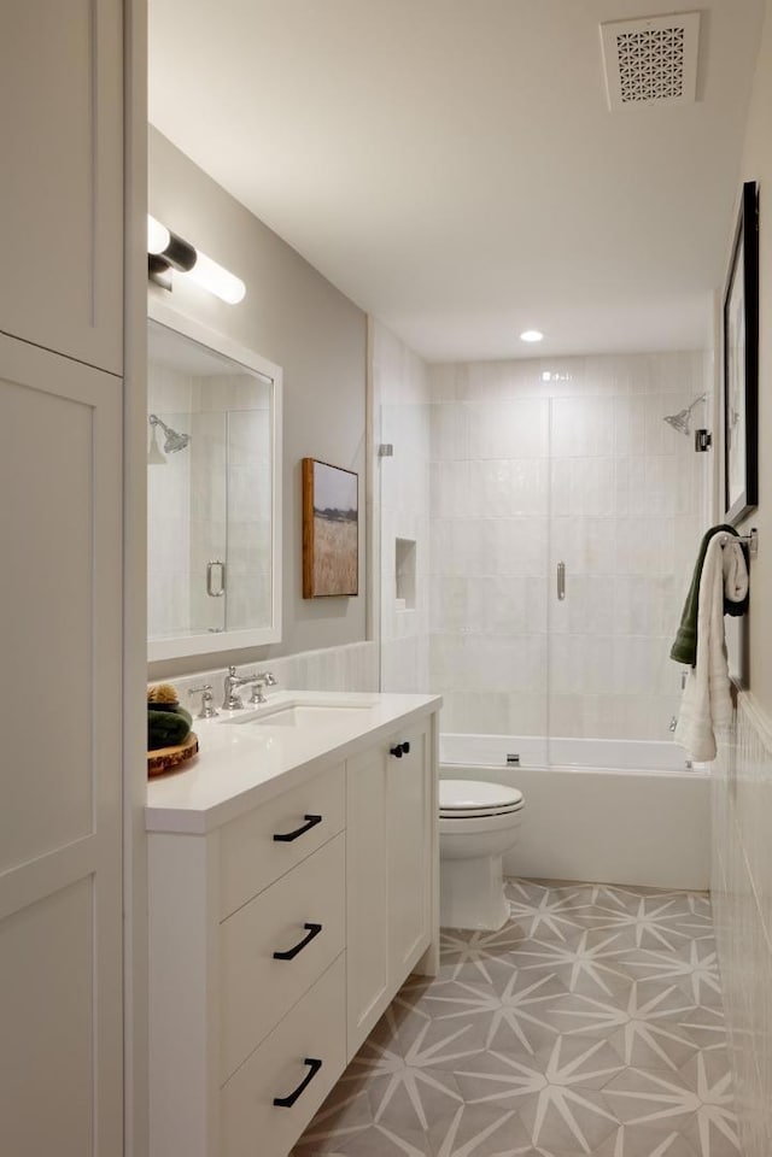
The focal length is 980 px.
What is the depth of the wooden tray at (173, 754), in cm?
173.1
